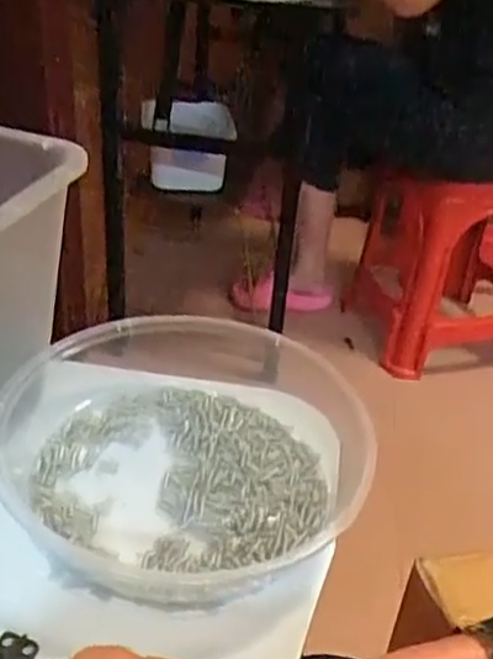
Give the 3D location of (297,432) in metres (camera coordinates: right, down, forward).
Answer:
(0.028, 0.059, 0.435)

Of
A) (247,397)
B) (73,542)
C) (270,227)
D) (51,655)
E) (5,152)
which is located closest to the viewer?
(51,655)

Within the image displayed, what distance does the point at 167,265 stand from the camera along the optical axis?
6.344 feet

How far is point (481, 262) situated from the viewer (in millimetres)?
2023

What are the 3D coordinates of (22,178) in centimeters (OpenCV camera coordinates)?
(-11.6, -7.7, 40.7)

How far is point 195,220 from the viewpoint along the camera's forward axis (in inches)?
71.09

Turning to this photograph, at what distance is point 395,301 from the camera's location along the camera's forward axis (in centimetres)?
210.6

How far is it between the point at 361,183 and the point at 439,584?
1414 millimetres

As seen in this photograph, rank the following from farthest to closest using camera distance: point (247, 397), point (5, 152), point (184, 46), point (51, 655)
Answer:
1. point (184, 46)
2. point (247, 397)
3. point (5, 152)
4. point (51, 655)

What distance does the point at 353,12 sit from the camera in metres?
1.402

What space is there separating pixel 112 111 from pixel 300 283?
35.00 inches

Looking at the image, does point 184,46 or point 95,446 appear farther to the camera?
point 184,46

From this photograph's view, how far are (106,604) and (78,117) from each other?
4.069ft

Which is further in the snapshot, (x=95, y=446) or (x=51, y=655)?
(x=95, y=446)

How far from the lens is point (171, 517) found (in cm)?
38.2

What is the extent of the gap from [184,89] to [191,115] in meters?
0.105

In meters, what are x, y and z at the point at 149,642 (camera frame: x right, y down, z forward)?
(-0.043, 0.139, 0.329)

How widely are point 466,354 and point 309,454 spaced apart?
1514 mm

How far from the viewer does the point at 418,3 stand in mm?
1503

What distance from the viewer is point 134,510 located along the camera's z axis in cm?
38.2

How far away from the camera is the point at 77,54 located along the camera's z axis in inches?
52.67

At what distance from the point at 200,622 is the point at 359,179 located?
67.37 inches
